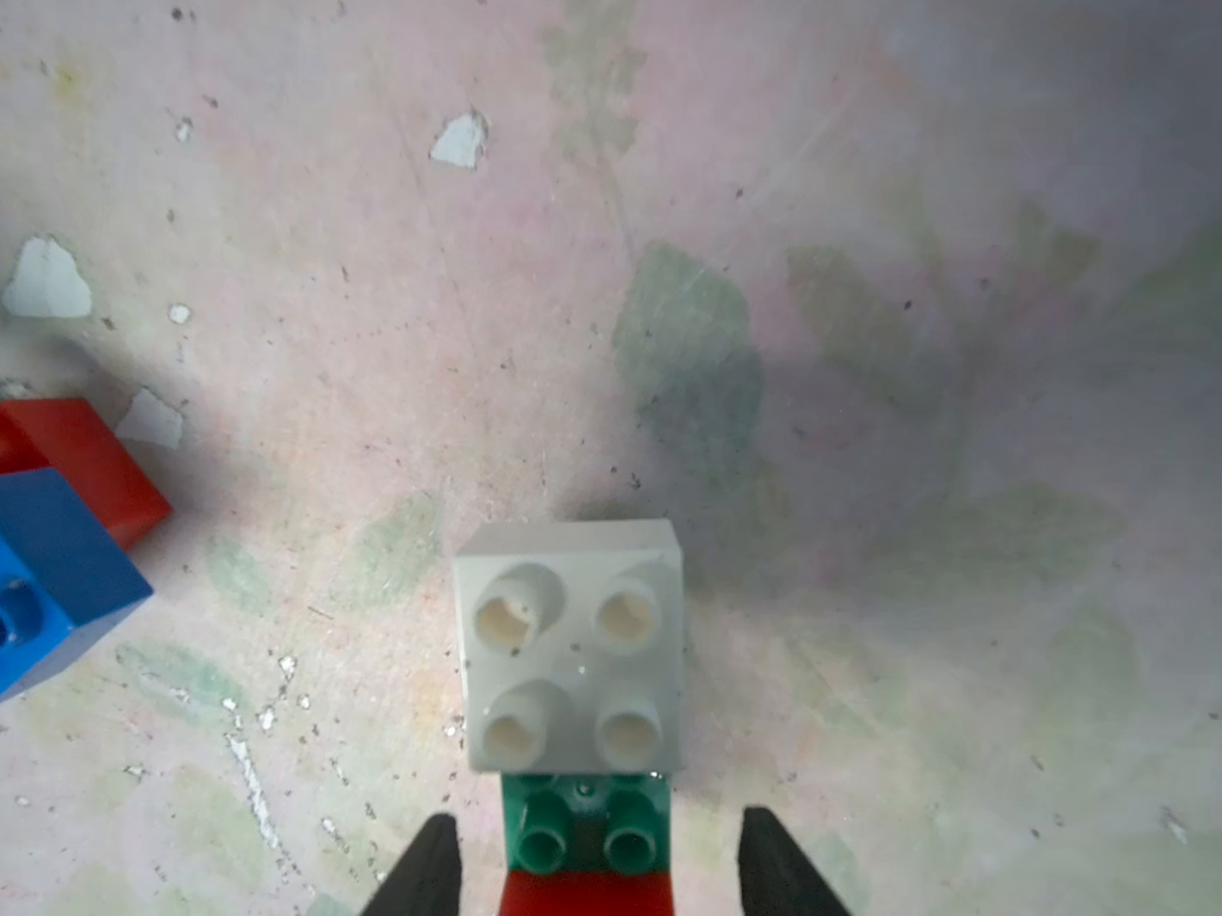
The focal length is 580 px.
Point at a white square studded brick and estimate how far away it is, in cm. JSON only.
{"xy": [569, 594], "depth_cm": 7.8}
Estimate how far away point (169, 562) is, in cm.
14.6
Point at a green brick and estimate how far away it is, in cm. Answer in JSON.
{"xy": [580, 823], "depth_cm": 10.8}
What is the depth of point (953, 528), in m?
0.13
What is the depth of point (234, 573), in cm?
14.5
